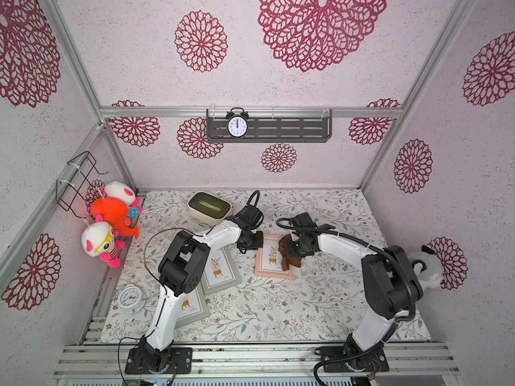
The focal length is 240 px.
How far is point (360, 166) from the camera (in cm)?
118.2
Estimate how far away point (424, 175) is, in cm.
88.1
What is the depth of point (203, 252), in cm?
56.0
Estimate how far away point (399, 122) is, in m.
0.968
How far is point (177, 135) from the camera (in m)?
1.043
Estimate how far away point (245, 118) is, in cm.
90.8
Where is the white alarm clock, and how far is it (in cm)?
(132, 298), 84.6 cm
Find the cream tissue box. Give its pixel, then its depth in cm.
(203, 208), 107.9 cm
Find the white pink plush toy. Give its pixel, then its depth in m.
(119, 190), 0.958 m
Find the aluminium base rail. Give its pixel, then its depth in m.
(423, 360), 0.771 m
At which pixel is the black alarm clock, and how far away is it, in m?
(237, 119), 0.906 m
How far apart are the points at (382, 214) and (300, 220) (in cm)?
58.4
